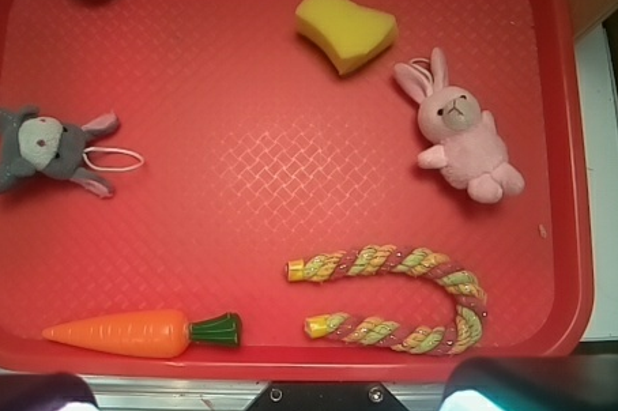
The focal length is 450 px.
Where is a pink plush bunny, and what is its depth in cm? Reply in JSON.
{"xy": [460, 132], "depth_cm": 28.5}
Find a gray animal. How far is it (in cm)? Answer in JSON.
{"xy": [46, 153], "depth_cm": 27.7}
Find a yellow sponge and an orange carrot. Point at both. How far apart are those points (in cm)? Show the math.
Yellow sponge: pixel (345, 29), depth ≈ 29.6 cm
Orange carrot: pixel (134, 332), depth ≈ 28.5 cm
Gap across the image ≈ 24.2 cm
Depth gap = 29.6 − 28.5 = 1.1 cm
Straight-line distance = √(gap across the image² + depth gap²) = √(24.2² + 1.1²) = 24.2 cm
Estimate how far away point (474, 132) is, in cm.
28.4
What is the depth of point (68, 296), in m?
0.30
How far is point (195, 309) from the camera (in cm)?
30.2
